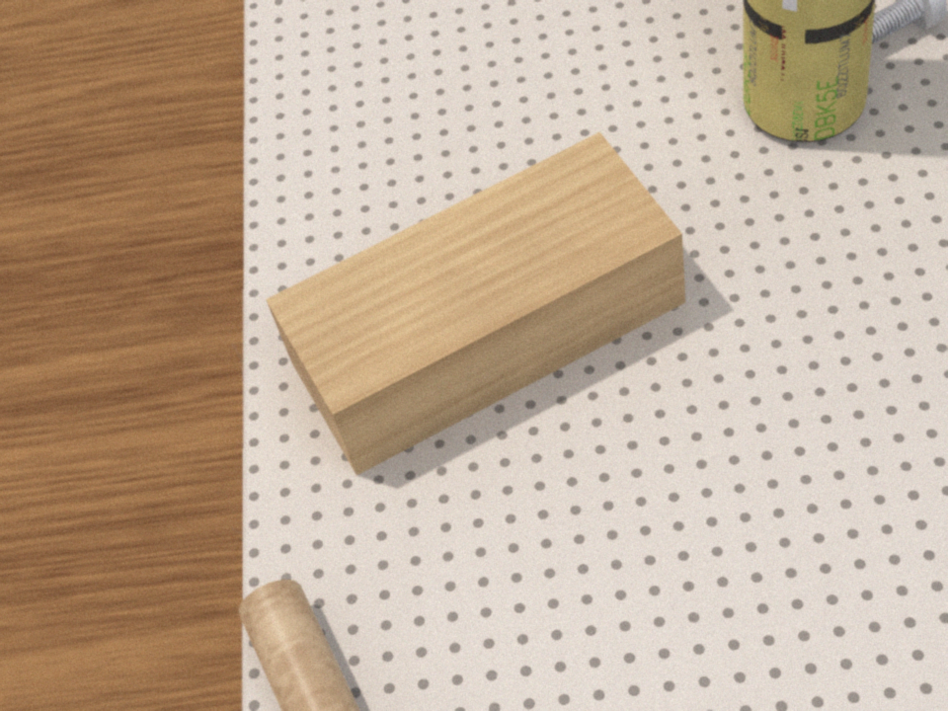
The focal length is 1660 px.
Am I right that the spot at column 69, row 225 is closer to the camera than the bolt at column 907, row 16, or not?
No
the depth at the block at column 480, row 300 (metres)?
The picture puts the block at column 480, row 300 at a depth of 0.635 m.
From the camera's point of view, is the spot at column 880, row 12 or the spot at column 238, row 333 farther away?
Between the spot at column 238, row 333 and the spot at column 880, row 12, the greater distance from the camera belongs to the spot at column 238, row 333.
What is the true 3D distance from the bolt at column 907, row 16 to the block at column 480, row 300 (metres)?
The distance of the bolt at column 907, row 16 from the block at column 480, row 300 is about 0.247 m.
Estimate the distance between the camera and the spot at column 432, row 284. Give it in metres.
The spot at column 432, row 284 appears at a camera distance of 0.642 m.
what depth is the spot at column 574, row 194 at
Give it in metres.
The spot at column 574, row 194 appears at a camera distance of 0.657 m.
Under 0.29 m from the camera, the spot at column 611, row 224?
No
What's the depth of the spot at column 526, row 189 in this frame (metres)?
Seen from the camera, the spot at column 526, row 189 lies at a depth of 0.662 m.
